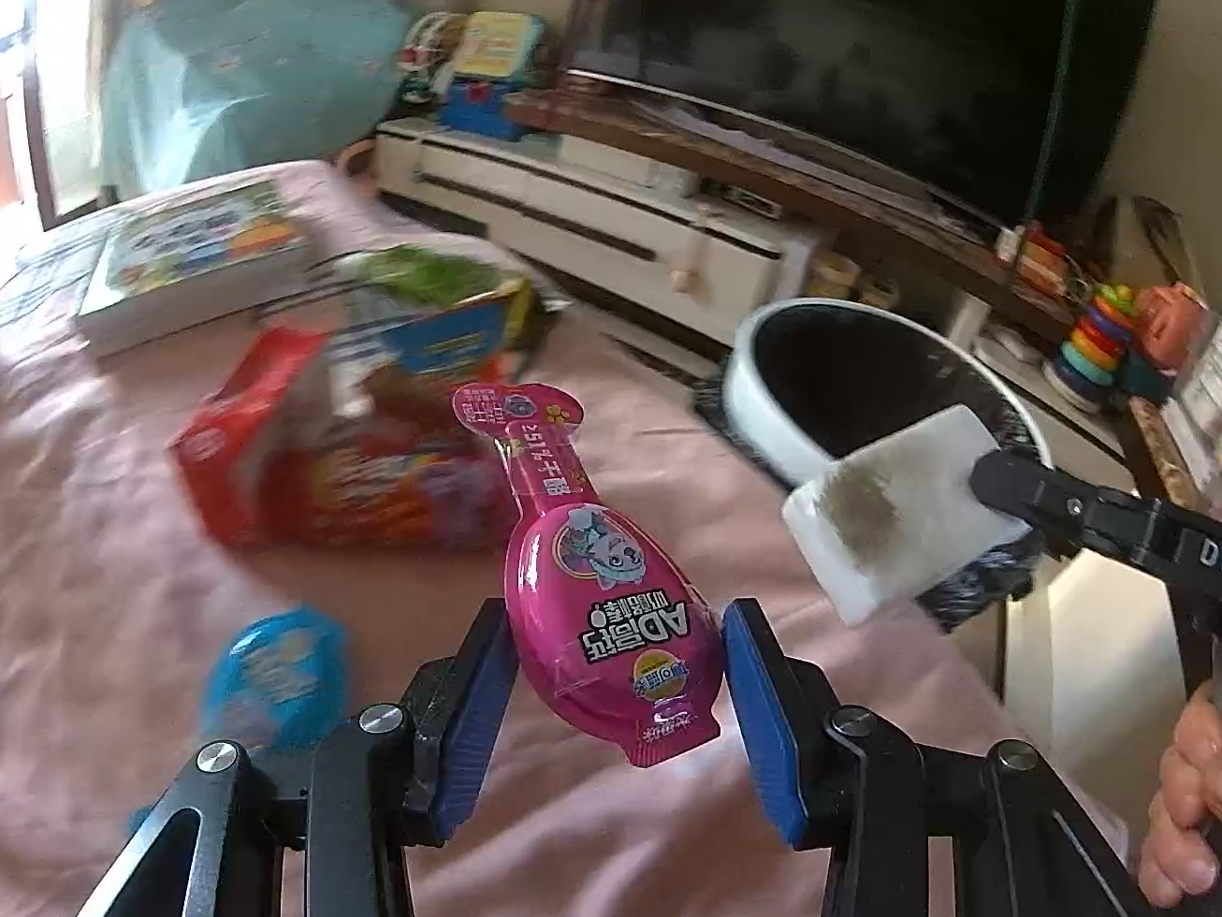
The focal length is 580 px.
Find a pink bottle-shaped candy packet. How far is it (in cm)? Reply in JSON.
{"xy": [598, 591], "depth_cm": 11.1}
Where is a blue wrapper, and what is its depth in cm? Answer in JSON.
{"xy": [275, 676], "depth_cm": 14.0}
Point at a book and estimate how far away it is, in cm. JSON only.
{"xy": [196, 253], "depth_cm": 27.7}
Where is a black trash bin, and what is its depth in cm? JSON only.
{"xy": [841, 374], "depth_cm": 38.1}
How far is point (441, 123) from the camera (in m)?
1.298
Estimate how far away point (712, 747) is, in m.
0.161
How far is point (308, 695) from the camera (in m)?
0.139
